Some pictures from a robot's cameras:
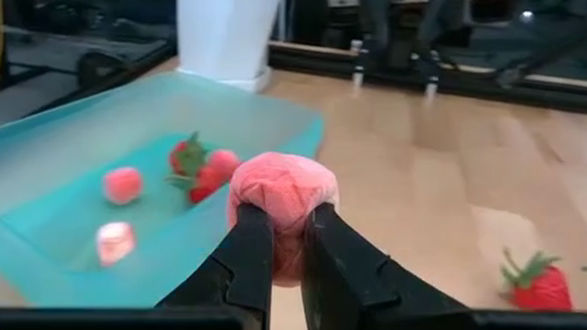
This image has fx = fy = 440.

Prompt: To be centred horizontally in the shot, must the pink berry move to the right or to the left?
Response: Right.

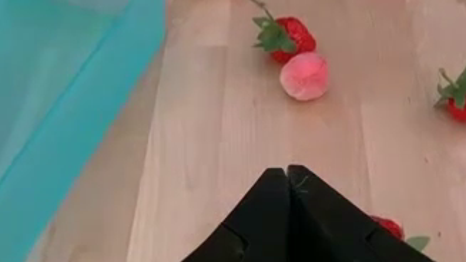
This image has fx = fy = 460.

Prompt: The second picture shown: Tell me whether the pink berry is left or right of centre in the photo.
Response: Right.

